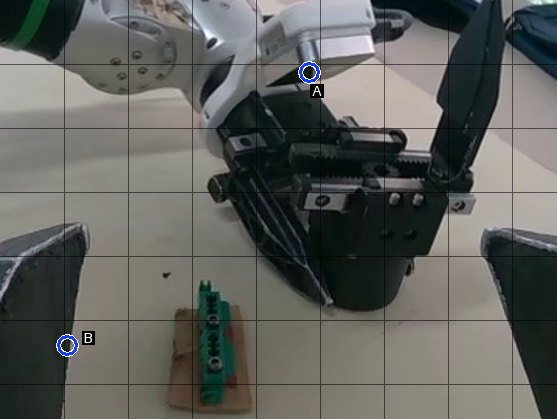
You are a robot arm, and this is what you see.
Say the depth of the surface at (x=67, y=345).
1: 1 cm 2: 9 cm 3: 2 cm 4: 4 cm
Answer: 2: 9 cm
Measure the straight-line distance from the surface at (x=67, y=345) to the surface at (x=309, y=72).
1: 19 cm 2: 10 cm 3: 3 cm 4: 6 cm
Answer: 1: 19 cm
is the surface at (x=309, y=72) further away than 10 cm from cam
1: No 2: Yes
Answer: 2: Yes
